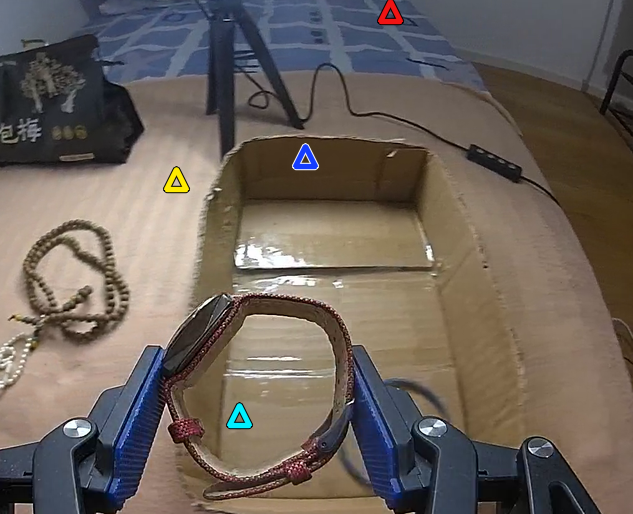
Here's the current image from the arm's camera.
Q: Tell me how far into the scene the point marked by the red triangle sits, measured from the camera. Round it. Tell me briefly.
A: 88 cm.
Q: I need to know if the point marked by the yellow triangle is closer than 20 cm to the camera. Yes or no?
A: no
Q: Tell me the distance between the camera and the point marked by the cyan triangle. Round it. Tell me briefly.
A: It's 21 cm away.
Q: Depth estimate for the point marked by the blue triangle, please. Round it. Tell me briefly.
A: I'd say 31 cm.
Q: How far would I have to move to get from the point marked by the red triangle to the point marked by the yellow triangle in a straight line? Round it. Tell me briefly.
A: They're about 87 cm apart.
